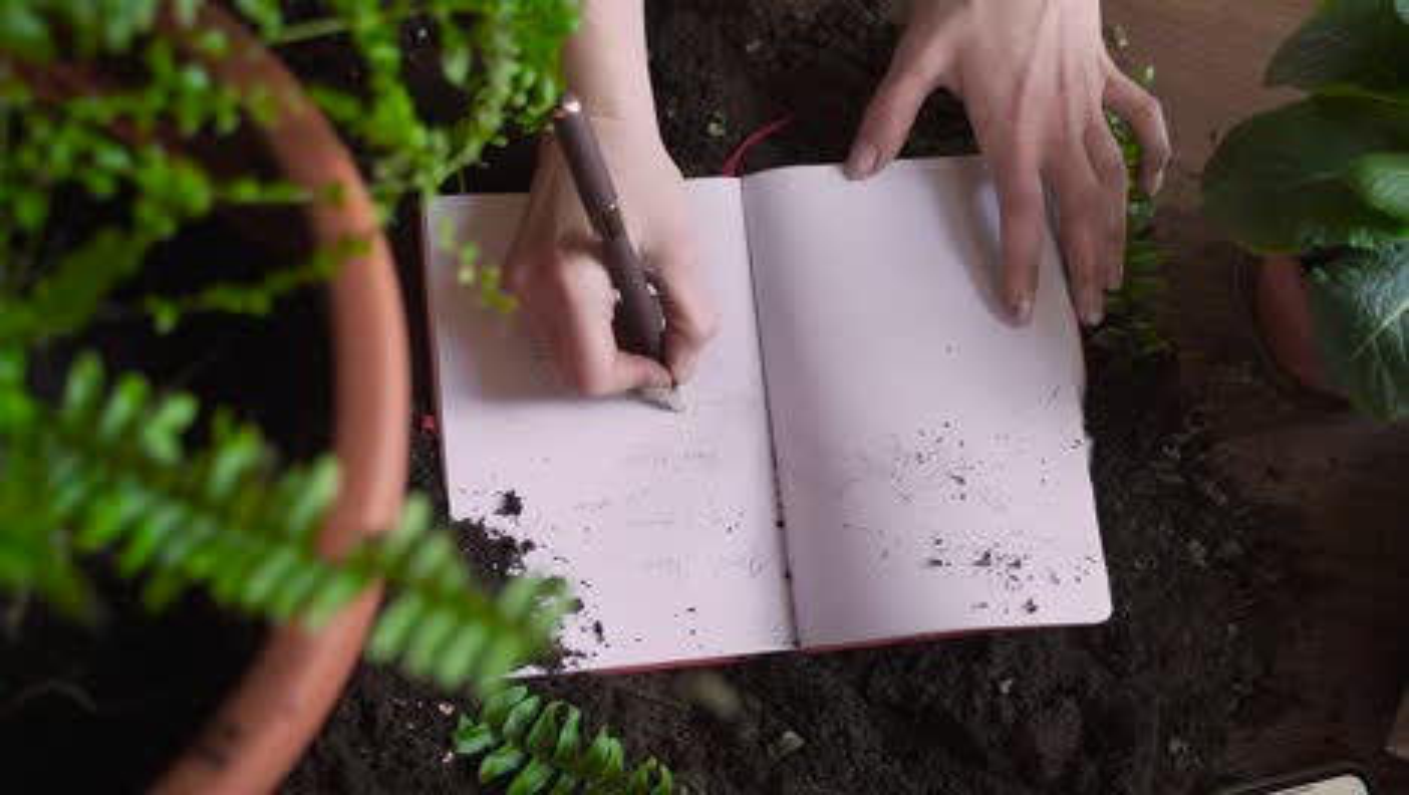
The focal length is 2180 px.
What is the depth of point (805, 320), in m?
0.94
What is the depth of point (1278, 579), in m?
0.99
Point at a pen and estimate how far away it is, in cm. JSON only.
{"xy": [612, 233], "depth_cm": 86.8}
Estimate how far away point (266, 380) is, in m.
0.71
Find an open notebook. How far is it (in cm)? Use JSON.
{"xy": [793, 432], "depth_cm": 93.4}
